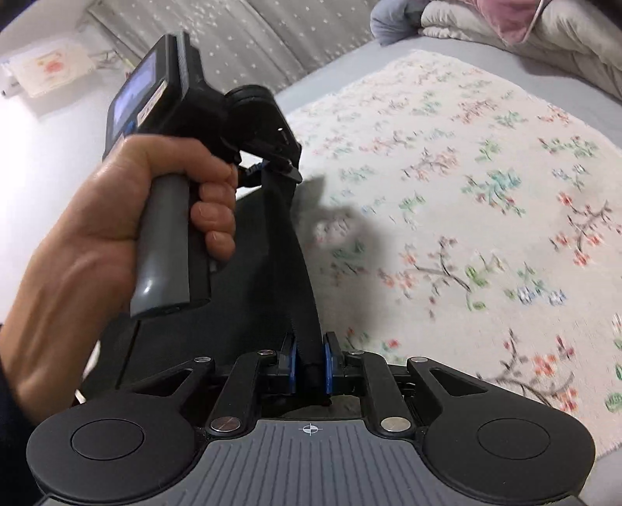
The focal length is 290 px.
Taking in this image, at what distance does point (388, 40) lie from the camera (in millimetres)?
748

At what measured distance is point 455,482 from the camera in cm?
3.8

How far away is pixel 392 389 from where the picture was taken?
7.2cm

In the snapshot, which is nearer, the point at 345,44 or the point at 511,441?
the point at 511,441

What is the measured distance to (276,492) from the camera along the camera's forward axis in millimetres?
39

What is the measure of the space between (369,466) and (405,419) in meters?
0.017

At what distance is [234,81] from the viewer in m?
2.031

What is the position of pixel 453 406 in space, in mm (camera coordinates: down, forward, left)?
(33, 61, -34)

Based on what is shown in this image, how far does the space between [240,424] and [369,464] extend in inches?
1.14

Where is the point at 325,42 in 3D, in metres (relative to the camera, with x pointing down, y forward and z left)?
(-1.771, 1.771, -0.085)

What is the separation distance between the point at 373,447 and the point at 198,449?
0.116 feet

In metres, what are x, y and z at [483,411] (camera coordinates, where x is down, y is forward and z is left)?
(0.034, 0.057, -0.041)

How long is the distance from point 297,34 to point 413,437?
98.64 inches

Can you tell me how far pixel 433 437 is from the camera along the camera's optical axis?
0.051 meters

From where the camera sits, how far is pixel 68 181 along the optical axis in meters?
1.375

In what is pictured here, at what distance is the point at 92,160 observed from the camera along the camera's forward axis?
156.5 cm

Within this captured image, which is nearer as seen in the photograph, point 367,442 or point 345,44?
point 367,442

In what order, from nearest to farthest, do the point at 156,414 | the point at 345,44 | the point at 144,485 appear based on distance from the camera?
the point at 144,485 < the point at 156,414 < the point at 345,44

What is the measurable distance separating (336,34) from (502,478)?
250.8 cm

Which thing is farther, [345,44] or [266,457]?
[345,44]

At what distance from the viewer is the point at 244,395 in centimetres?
6.9

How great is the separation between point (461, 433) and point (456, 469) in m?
0.011

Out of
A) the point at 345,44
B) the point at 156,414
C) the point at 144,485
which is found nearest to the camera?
the point at 144,485
